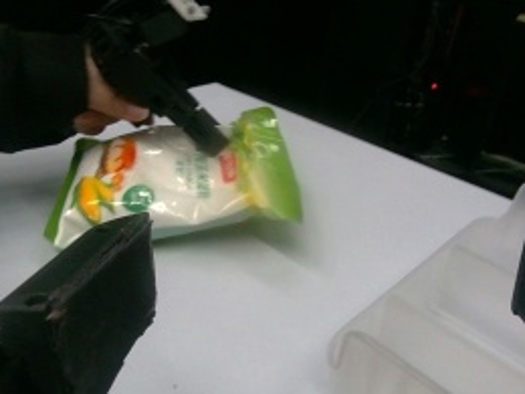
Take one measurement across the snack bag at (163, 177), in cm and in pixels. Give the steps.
Physical span ≈ 19.2 cm
Endpoints: (62, 190), (288, 163)
Apparent span = √((288 − 62)² + (190 − 163)²) = 228 px
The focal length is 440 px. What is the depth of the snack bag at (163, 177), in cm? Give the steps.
Depth = focal length × physical span ÷ apparent span = 440 × 19.2 ÷ 228 = 37.1 cm
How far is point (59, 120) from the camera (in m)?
0.353
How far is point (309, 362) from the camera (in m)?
0.285
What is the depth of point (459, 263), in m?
0.305
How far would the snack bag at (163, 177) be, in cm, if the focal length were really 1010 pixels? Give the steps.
Depth = focal length × physical span ÷ apparent span = 1010 × 19.2 ÷ 228 = 85.1 cm
